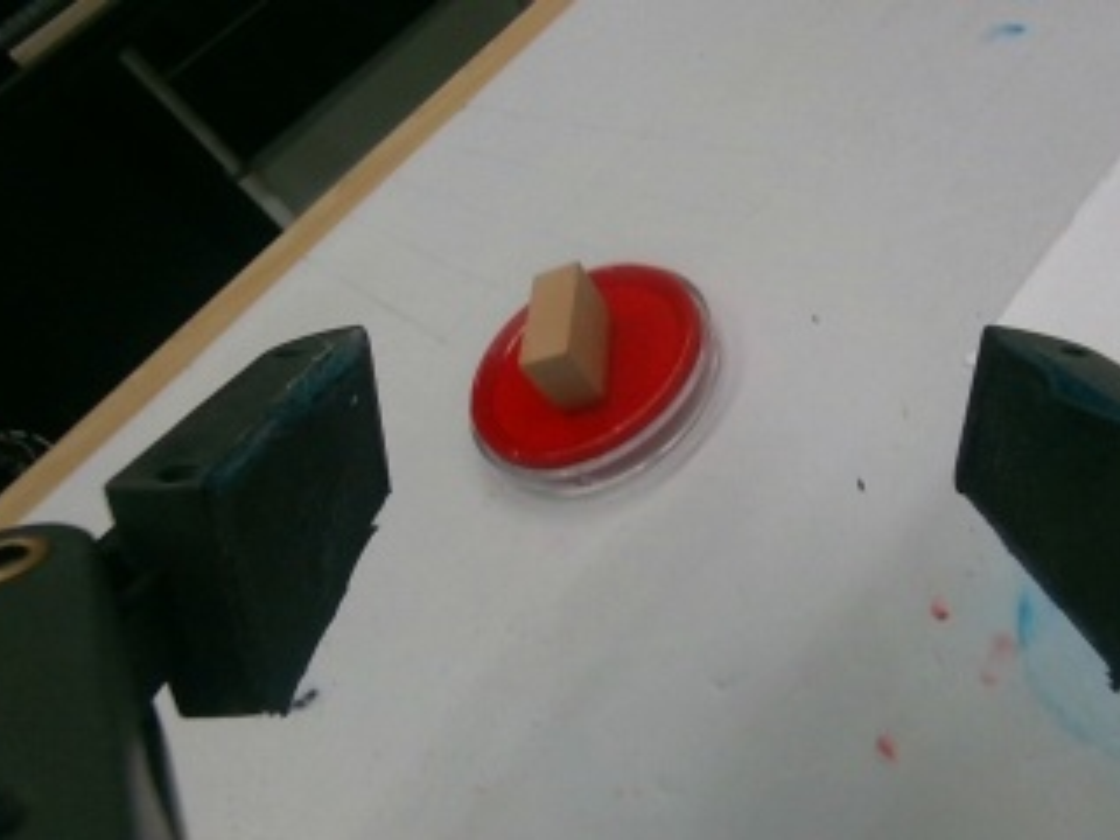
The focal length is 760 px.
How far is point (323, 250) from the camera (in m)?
0.39
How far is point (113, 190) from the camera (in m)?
1.46
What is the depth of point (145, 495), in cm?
6.6
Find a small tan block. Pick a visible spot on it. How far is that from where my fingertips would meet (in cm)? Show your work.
Where the fingertips would meet: pixel (667, 387), depth ≈ 10.8 cm
Small tan block: pixel (568, 330), depth ≈ 20.0 cm
Ahead = object depth − fingertip depth = 20.0 − 10.8 = 9.2 cm
Right of the fingertips ≈ -2.2 cm
Down from the fingertips ≈ -1.9 cm
Straight-line distance = √(ahead² + right² + down²) = √(9.2² + (-2.2)² + (-1.9)²) = 9.6 cm
